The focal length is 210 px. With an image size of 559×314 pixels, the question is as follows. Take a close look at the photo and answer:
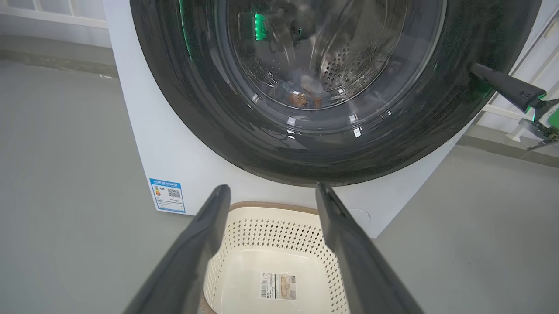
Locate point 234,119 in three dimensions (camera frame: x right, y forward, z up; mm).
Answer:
(-67, 332, 51)

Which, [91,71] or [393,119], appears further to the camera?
[91,71]

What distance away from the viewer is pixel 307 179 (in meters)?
0.38

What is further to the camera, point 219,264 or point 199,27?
point 219,264

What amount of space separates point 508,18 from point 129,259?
0.71 meters

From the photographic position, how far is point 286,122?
0.36m

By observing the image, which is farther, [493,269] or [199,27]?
[493,269]

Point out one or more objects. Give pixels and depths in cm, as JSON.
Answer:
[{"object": "clothes", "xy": [301, 100], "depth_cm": 34.8}, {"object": "washing machine", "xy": [144, 131], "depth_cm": 37.8}]

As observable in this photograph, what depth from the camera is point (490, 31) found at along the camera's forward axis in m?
0.23

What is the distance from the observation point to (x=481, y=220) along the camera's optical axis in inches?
27.36

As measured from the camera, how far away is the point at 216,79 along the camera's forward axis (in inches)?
12.09

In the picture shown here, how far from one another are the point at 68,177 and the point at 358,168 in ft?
2.43

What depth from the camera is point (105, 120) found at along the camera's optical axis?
0.76m

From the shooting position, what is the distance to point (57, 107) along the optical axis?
0.76 meters

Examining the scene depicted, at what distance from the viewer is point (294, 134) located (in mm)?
352

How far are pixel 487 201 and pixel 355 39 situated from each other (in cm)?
91.7

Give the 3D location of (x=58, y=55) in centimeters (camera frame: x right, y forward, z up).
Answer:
(-97.6, 90.1, 43.2)

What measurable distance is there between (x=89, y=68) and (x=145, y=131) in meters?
0.88
